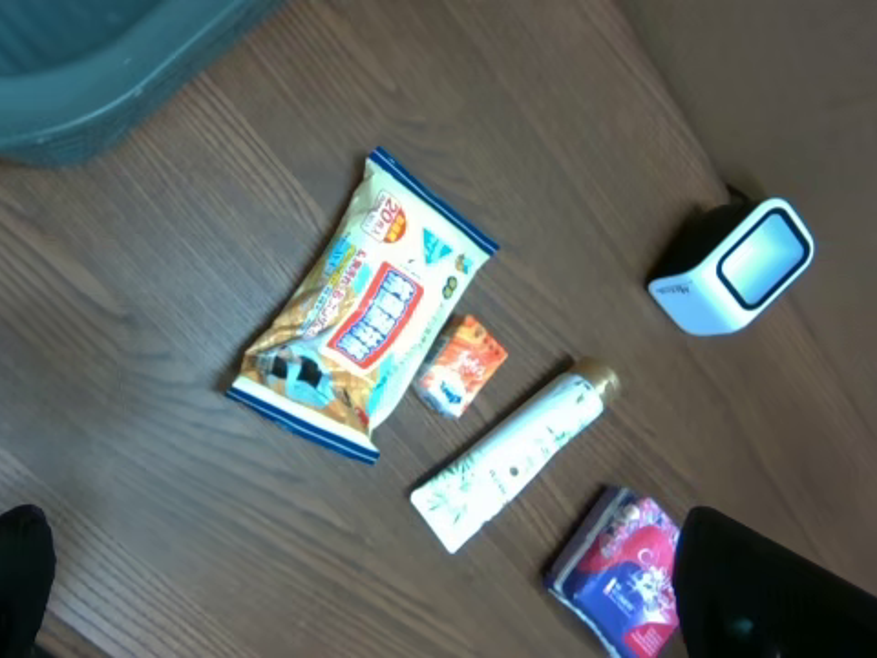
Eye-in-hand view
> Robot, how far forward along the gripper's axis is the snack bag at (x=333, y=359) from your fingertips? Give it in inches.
About 13.2 in
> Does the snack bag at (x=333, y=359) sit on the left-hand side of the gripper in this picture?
Yes
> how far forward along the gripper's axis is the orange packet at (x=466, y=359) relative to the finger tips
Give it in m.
About 0.365 m
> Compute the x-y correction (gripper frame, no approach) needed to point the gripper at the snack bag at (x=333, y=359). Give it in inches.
Left: 0.6 in and down: 5.9 in
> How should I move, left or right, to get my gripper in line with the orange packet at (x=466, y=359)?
Right
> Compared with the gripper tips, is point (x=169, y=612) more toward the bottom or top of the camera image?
Bottom
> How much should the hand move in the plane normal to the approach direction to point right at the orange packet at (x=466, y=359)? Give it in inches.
Right: 3.7 in and down: 6.6 in
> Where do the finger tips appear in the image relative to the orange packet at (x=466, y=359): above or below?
Below
